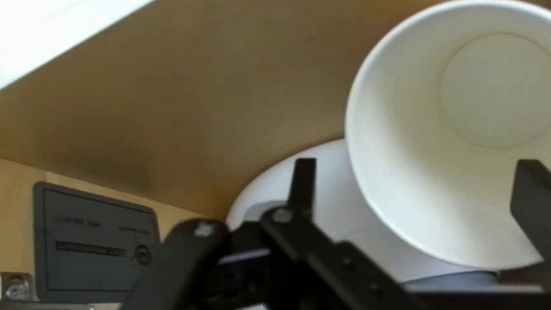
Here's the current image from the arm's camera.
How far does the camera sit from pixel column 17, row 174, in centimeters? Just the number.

22.5

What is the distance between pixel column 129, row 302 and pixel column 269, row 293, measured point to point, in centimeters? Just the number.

3.8

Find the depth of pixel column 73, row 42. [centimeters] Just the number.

17.3

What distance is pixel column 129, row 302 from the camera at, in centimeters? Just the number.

9.5

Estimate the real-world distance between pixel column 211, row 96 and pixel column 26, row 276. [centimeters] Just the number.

10.5

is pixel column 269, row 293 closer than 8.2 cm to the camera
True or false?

False

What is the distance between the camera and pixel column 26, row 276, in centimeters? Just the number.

20.6

